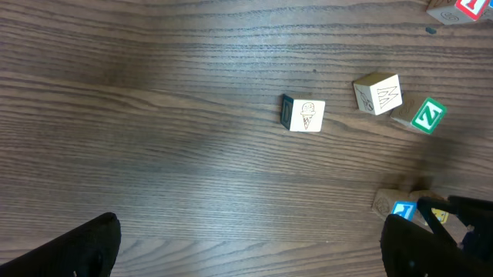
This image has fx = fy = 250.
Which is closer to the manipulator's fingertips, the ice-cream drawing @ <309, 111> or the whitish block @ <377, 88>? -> The ice-cream drawing
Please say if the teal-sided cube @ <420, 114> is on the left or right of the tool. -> Right
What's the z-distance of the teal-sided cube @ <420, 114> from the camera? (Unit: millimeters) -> 245 mm
